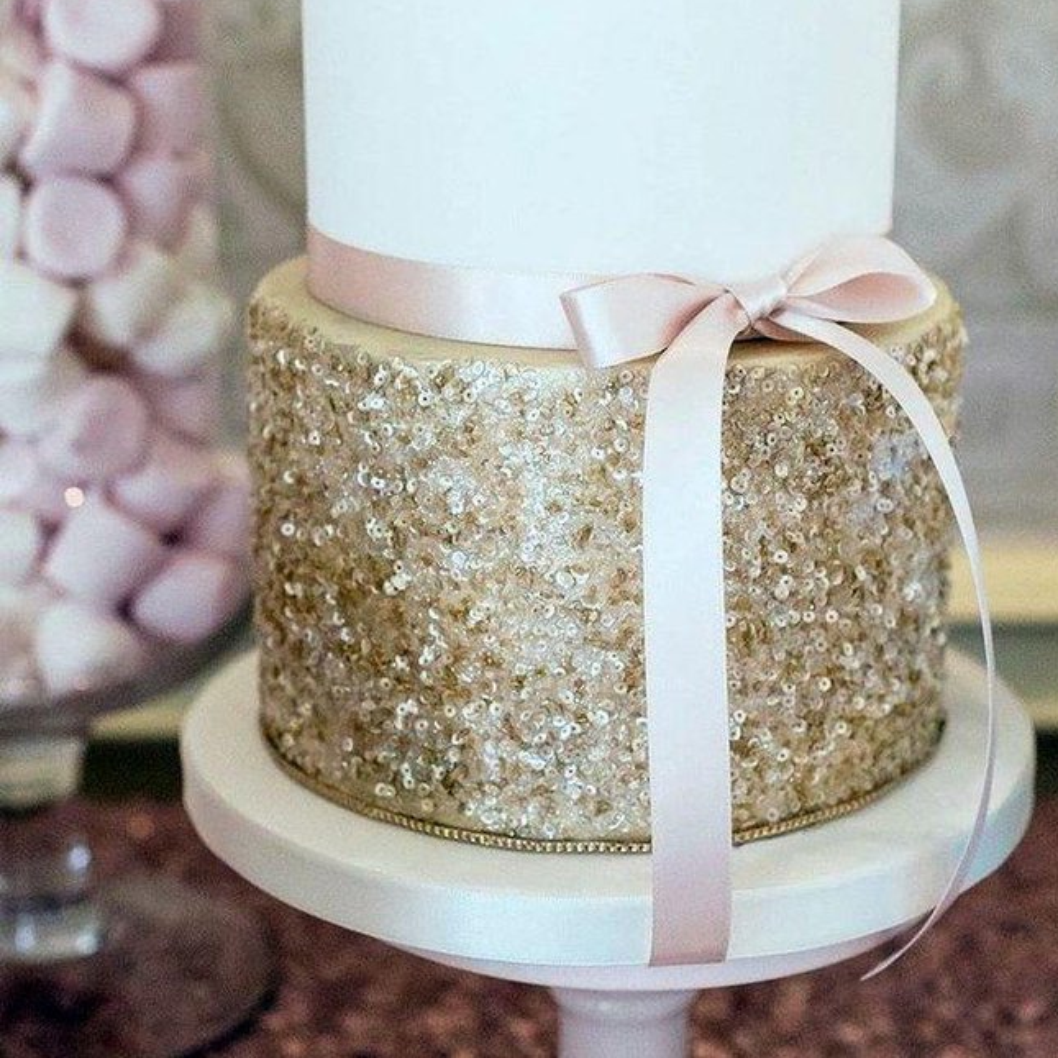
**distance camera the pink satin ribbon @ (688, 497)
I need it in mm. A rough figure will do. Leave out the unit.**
776

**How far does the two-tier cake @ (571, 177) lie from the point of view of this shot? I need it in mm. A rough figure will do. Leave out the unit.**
805

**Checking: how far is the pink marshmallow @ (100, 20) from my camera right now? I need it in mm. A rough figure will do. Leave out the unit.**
971

